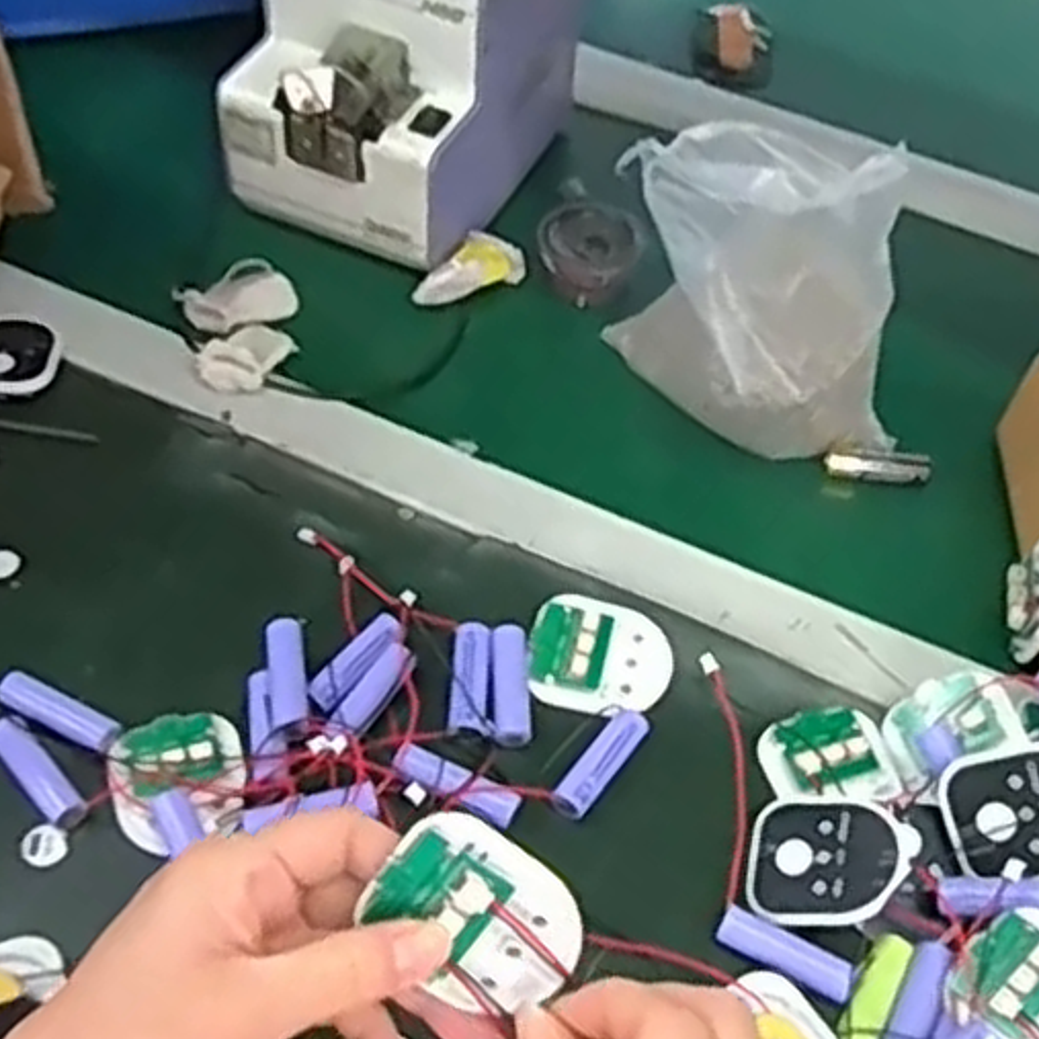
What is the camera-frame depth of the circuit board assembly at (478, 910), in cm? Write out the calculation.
Edge pixels: (386, 859), (566, 986)
Actual span parallel to the image plane: about 5.9 cm
Apparent span = sqrt((566 - 386)^2 + (986 - 859)^2) = 220 px
Focal length: about 1320 px
Depth = focal length * actual span / apparent span = 1320 * 5.9 / 220 = 35.4 cm
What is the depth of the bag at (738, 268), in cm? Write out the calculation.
Edge pixels: (755, 123), (755, 455)
Actual span parallel to the image plane: about 14.5 cm
Apparent span = 455 - 123 = 332 px
Depth = focal length * actual span / apparent span = 1320 * 14.5 / 332 = 57.7 cm
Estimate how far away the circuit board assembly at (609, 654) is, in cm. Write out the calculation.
Edge pixels: (528, 657), (674, 657)
Actual span parallel to the image plane: about 5.9 cm
Apparent span = 674 - 528 = 146 px
Depth = focal length * actual span / apparent span = 1320 * 5.9 / 146 = 53.3 cm
